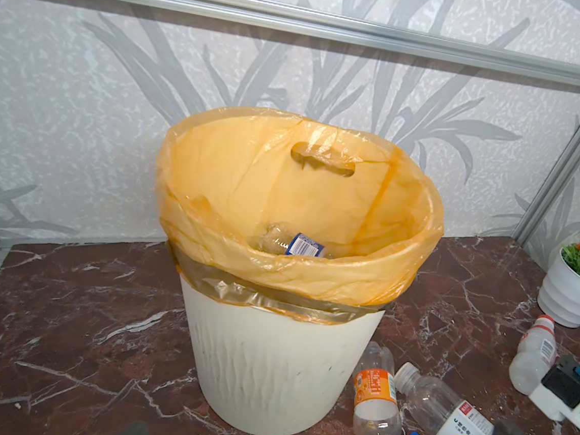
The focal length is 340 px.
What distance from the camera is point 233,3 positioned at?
19.37 inches

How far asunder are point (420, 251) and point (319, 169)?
0.708 ft

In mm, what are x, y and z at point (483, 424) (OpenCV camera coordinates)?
(247, 247, 397)

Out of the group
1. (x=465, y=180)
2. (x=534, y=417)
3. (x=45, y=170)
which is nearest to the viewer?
(x=534, y=417)

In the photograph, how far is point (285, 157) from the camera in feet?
1.523

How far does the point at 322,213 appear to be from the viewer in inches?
19.26

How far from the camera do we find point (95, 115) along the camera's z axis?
1.888 ft

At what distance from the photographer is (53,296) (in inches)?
21.73

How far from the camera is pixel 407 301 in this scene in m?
0.640

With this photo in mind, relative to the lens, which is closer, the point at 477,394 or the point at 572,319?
the point at 477,394

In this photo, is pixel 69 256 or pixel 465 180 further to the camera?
pixel 465 180

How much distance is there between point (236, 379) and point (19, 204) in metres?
0.521

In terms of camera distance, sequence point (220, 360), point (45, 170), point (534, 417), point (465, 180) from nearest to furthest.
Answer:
point (220, 360), point (534, 417), point (45, 170), point (465, 180)

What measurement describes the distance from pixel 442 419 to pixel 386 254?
0.975 feet

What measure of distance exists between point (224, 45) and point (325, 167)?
0.252 metres

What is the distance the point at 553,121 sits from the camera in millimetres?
736

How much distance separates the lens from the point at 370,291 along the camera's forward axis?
0.264 m

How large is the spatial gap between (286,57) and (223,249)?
0.426 m

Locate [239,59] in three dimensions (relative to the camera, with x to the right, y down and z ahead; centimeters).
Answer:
(-7.6, -23.1, 56.9)

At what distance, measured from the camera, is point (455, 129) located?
709mm

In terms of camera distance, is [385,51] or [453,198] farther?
[453,198]

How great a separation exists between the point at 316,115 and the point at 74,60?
1.221ft

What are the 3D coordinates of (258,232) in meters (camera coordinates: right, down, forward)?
(-0.041, 0.022, 0.477)
